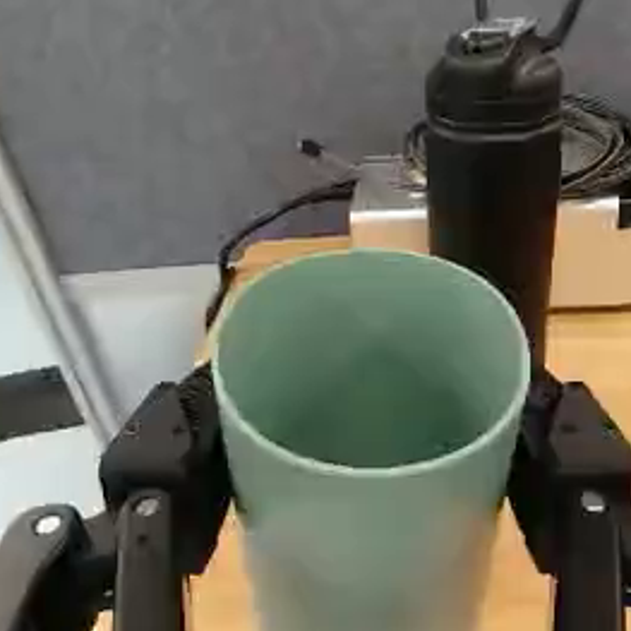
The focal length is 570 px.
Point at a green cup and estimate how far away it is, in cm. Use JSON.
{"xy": [370, 370], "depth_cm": 18.2}
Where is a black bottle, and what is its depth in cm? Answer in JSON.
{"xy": [493, 85], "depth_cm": 26.6}
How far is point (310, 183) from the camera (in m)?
0.656
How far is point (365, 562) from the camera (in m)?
0.121
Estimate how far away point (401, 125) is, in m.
0.620
